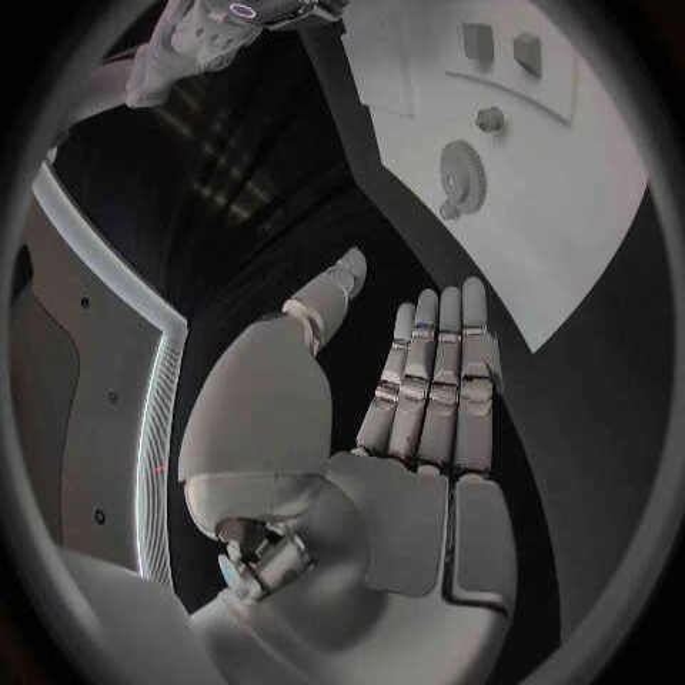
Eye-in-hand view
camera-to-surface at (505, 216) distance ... 0.124 m.
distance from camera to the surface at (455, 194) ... 0.156 m.
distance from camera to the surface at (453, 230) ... 0.229 m.
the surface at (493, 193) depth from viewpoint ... 0.126 m.
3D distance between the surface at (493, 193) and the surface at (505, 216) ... 0.021 m.
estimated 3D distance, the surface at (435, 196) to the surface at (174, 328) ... 2.085 m.
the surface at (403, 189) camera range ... 0.337 m.
